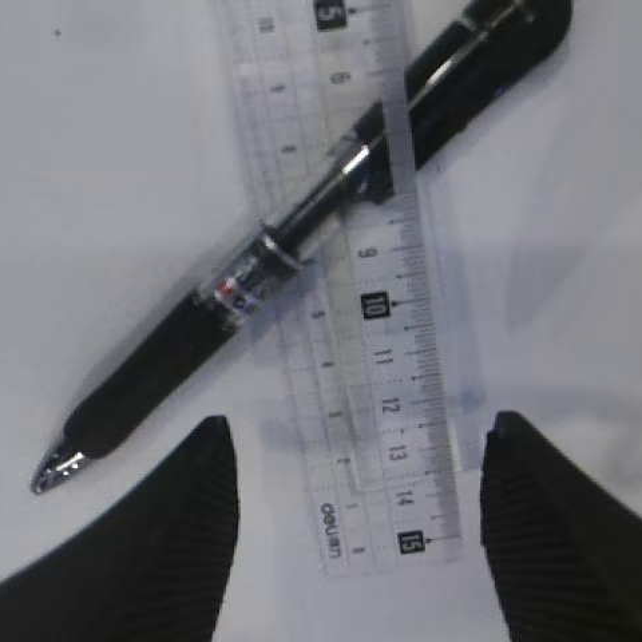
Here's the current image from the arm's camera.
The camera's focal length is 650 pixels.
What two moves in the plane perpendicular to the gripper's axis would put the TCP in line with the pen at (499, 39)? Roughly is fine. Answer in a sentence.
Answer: To center the pen at (499, 39) on the tool axis, the gripper moves 0.02 m to the right and 0.07 m up.
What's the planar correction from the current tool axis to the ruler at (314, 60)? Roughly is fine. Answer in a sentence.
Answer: The lateral and vertical move bringing the gripper in line with the ruler at (314, 60) is 0.01 m to the left and 0.06 m up.
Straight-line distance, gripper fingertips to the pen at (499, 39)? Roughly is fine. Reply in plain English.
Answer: Straight-line range from the fingertips to the pen at (499, 39): 0.07 m.
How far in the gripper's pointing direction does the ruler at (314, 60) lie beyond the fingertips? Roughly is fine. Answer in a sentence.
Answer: The fingertips would come level with the ruler at (314, 60) after a forward move of 0.02 m.
